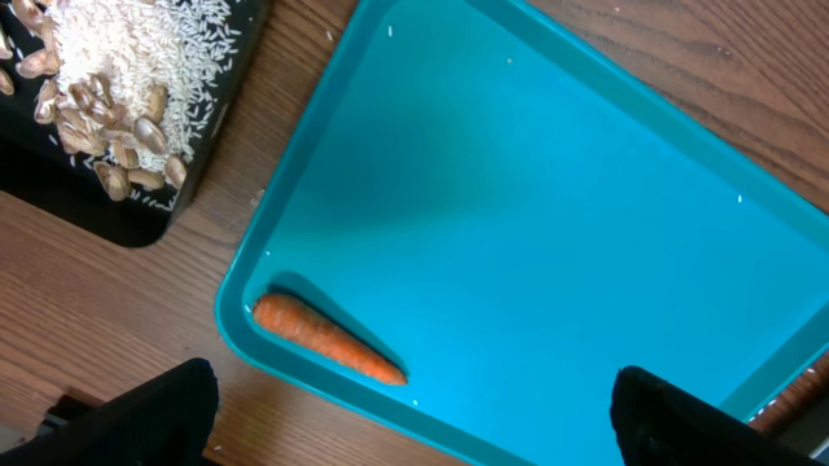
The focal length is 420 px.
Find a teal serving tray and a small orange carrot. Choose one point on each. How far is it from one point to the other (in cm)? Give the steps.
Teal serving tray: at (511, 218), depth ≈ 29.1 cm
Small orange carrot: at (286, 317), depth ≈ 28.5 cm
Gap in the image plane ≈ 16.8 cm
Depth gap = 29.1 - 28.5 = 0.6 cm
Total distance = √(gap in the image plane² + depth gap²) = √(16.8² + 0.6²) = 16.8 cm
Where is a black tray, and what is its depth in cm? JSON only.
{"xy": [47, 179], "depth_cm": 26.7}
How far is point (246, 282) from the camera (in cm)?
30.4
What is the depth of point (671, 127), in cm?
26.4
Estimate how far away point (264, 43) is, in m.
0.253
